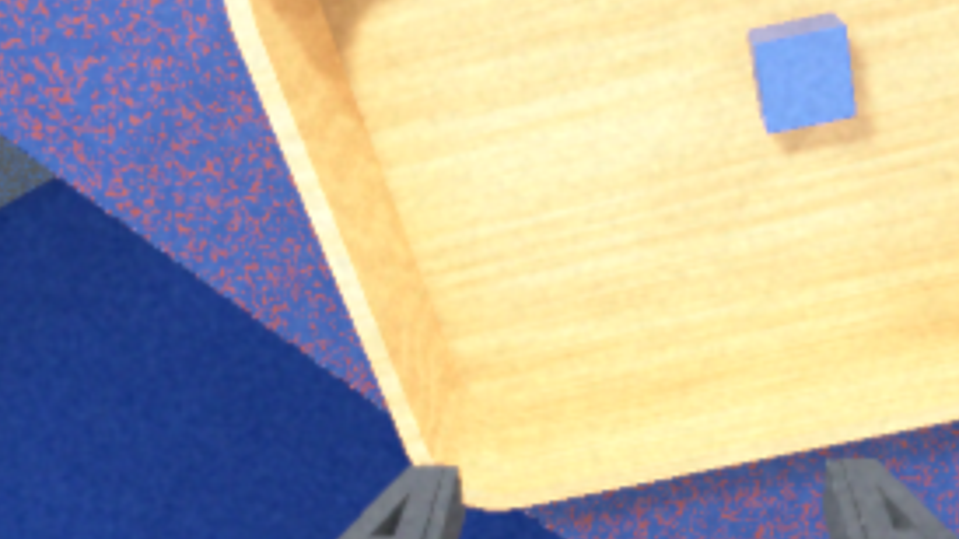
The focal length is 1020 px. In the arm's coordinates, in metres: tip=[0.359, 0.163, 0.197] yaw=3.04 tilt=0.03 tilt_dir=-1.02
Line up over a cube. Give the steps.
Cube: pixel (803, 71)
Where the gripper would land: (650, 51)
Error right in the picture ≈ 0.044 m
Error up in the picture ≈ -0.002 m
Picture right, in the arm's axes = (cos(yaw), sin(yaw)) = (cos(3.04), sin(3.04)) = (-0.995, 0.101)
Picture up, in the arm's axes = (-sin(yaw), cos(yaw)) = (-0.101, -0.995)
Move = error right × picture right + error up × picture up = 0.044 × (-0.995, 0.101) + (-0.002) × (-0.101, -0.995) = (-0.044, 0.006) m
New position = tip + move = (0.359, 0.163) + (-0.044, 0.006) = (0.315, 0.169) m
Distance to move = √((-0.044)² + 0.006²) = 0.044 m
Lined up before the move (within 0.02 m)? 0.044 ≥ 0.02, so no
